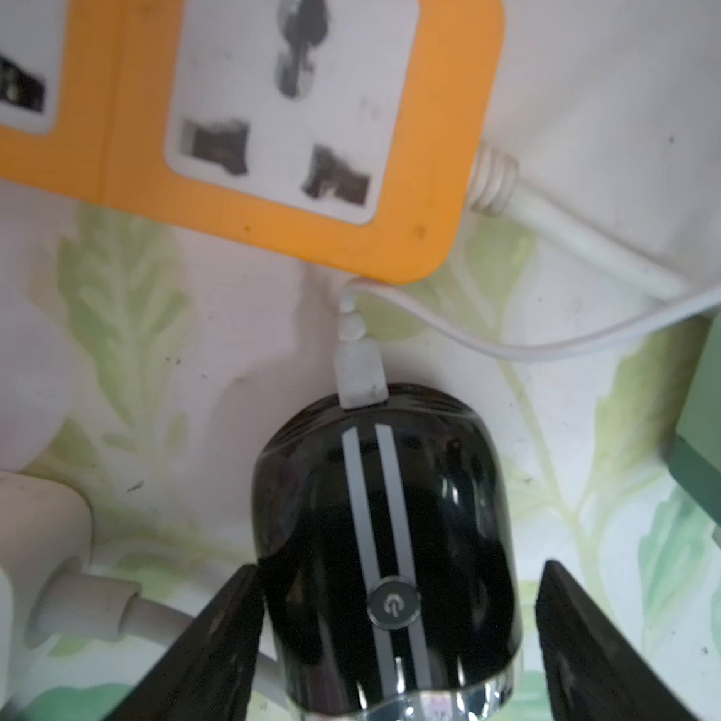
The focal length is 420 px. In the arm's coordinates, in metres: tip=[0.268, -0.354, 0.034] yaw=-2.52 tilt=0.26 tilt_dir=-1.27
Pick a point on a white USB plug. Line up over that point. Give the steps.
White USB plug: pixel (359, 370)
Where the gripper would land: (405, 589)
Offset right in the picture: about -0.009 m
Offset up in the picture: about 0.046 m
Picture right, in the arm's axes = (cos(yaw), sin(yaw)) = (cos(-2.52), sin(-2.52)) = (-0.813, -0.582)
Picture up, in the arm's axes = (-sin(yaw), cos(yaw)) = (0.582, -0.813)
Move = offset right * picture right + offset up * picture up = -0.009 * (-0.813, -0.582) + 0.046 * (0.582, -0.813) = (0.034, -0.032) m
New position = tip + move = (0.268, -0.354) + (0.034, -0.032) = (0.302, -0.386) m
Length of the move = sqrt(0.034^2 + (-0.032)^2) = 0.047 m
Lined up already (within 0.02 m)? 0.047 >= 0.02, so no
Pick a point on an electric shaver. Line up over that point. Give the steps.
Electric shaver: pixel (383, 573)
Where the gripper would land: (405, 589)
Offset right in the picture: about -0.006 m
Offset up in the picture: about 0.016 m
Picture right, in the arm's axes = (cos(yaw), sin(yaw)) = (cos(-2.52), sin(-2.52)) = (-0.813, -0.582)
Picture up, in the arm's axes = (-sin(yaw), cos(yaw)) = (0.582, -0.813)
Move = offset right * picture right + offset up * picture up = -0.006 * (-0.813, -0.582) + 0.016 * (0.582, -0.813) = (0.014, -0.010) m
New position = tip + move = (0.268, -0.354) + (0.014, -0.010) = (0.282, -0.364) m
Length of the move = sqrt(0.014^2 + (-0.010)^2) = 0.017 m
Lined up already (within 0.02 m)? 0.017 < 0.02, so yes
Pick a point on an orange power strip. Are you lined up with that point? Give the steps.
Orange power strip: pixel (129, 169)
Where the gripper would land: (405, 589)
Offset right in the picture: about -0.044 m
Offset up in the picture: about 0.082 m
Picture right, in the arm's axes = (cos(yaw), sin(yaw)) = (cos(-2.52), sin(-2.52)) = (-0.813, -0.582)
Picture up, in the arm's axes = (-sin(yaw), cos(yaw)) = (0.582, -0.813)
Move = offset right * picture right + offset up * picture up = -0.044 * (-0.813, -0.582) + 0.082 * (0.582, -0.813) = (0.083, -0.041) m
New position = tip + move = (0.268, -0.354) + (0.083, -0.041) = (0.351, -0.395) m
Length of the move = sqrt(0.083^2 + (-0.041)^2) = 0.093 m
Lined up (within 0.02 m)? 0.093 >= 0.02, so no
